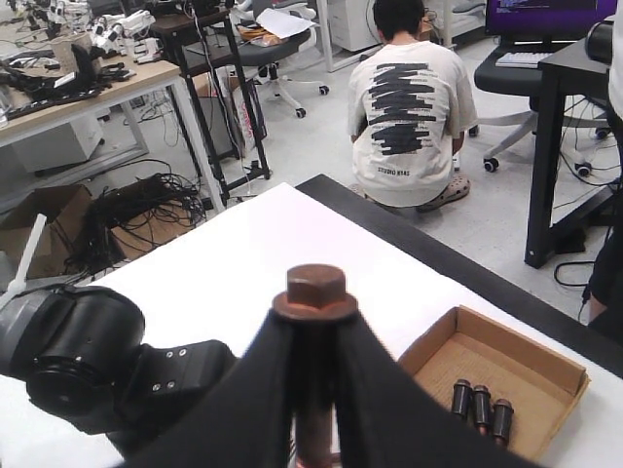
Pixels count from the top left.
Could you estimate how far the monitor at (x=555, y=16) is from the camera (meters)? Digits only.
2.05

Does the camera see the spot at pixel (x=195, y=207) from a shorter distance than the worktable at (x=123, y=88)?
No

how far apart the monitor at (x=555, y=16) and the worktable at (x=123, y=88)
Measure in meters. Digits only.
1.79

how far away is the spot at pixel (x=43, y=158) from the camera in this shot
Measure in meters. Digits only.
2.93

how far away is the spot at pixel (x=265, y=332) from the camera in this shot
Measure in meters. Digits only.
0.10

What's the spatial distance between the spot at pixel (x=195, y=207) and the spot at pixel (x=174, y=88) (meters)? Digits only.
0.55

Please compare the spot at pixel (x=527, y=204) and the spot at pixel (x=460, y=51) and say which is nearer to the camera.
spot at pixel (x=527, y=204)

